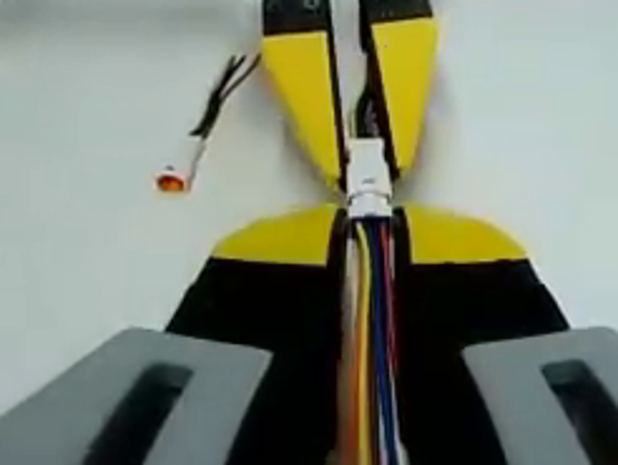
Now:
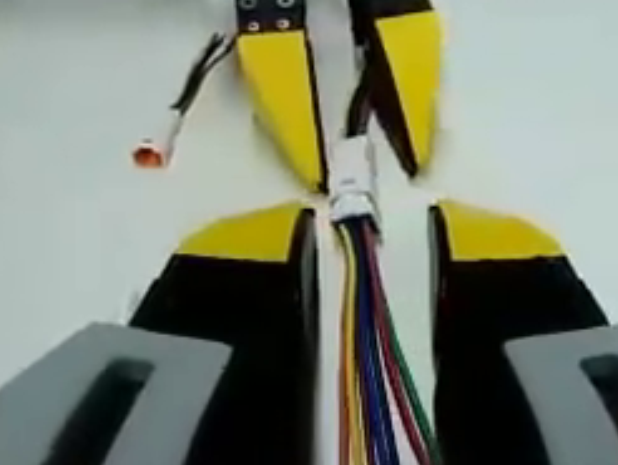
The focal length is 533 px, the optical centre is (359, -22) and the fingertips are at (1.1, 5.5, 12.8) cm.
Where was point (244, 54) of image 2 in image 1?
[269, 58]
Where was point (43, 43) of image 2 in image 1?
[64, 57]
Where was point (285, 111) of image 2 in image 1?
[307, 113]
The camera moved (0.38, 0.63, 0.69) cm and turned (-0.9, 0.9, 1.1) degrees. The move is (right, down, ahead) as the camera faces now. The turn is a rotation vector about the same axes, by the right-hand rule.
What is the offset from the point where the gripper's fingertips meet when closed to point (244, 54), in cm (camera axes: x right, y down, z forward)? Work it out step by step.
Same point in image 1: (269, 58)
Lens distortion: small
Corrected for the turn = (269, 58) rotated by (0.9, -0.9, -1.1) degrees = (262, 51)
Disparity in x = 262 - 244 = 18 px
Pixels from centre = 262 - 359 = -97 px
Depth = (focal length · move right - pixels from centre · move ahead) / disparity = (533 · 0.38 - (-97) · 0.69) / 18 = (202.54 - (-66.93)) / 18 = 269.47 / 18 = 15.0 cm
Right of the camera = (x - centre x) · depth / focal length = (244 - 359) · 15.0 / 533 = -3.2 cm
Down from the camera = (y - centre y) · depth / focal length = (54 - (-22)) · 15.0 / 533 = 2.1 cm
Offset = (right, down, depth) - fingertips = (-3.2, 2.1, 15.0) - (1.1, 5.5, 12.8) = (-4.3, -3.4, 2.2) cm
If I closed now, would that point be between the fingertips? no
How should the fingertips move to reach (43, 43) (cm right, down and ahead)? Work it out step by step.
Same point in image 1: (64, 57)
Lens distortion: too large to triangulate
Depth by eye ≈ 23.9 cm
Right of the camera ≈ -16.3 cm
Down from the camera ≈ 3.4 cm
Offset = (right, down, depth) - fingertips = (-16.3, 3.4, 23.9) - (1.1, 5.5, 12.8) = (-17.4, -2.1, 11.1) cm
If I closed now, would that point be between the fingertips? no
